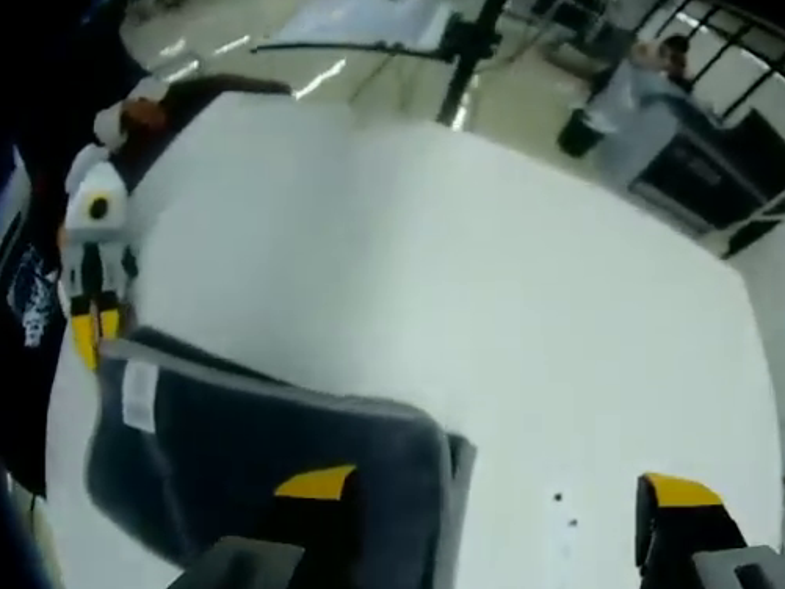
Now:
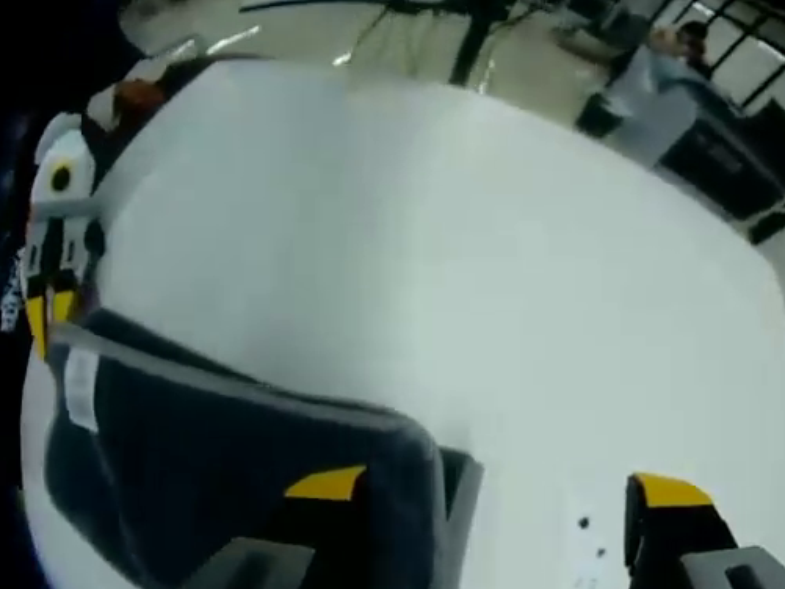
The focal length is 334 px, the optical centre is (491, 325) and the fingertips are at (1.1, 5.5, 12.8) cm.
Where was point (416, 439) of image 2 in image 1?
[427, 426]
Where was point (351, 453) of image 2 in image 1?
[370, 442]
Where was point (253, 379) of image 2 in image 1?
[282, 381]
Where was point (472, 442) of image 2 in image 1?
[467, 428]
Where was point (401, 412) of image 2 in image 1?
[413, 405]
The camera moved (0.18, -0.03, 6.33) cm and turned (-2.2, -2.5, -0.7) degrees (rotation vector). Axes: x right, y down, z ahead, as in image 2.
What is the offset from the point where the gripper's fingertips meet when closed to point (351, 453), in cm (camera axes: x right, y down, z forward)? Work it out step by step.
In image 1: (370, 442)
Lens distortion: too large to triangulate
Estimated depth ≈ 15.1 cm
Right of the camera ≈ -7.1 cm
Down from the camera ≈ 6.5 cm
From the fingertips = (right, down, depth) - fingertips = (-7.1, 6.5, 15.1) - (1.1, 5.5, 12.8) = (-8.2, 1.0, 2.3) cm
Between the fingers? no
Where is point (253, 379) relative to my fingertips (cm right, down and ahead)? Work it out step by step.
In image 1: (282, 381)
Lens distortion: too large to triangulate
Estimated depth ≈ 17.4 cm
Right of the camera ≈ -15.4 cm
Down from the camera ≈ 3.5 cm
From the fingertips = (right, down, depth) - fingertips = (-15.4, 3.5, 17.4) - (1.1, 5.5, 12.8) = (-16.5, -2.0, 4.6) cm
Between the fingers? no
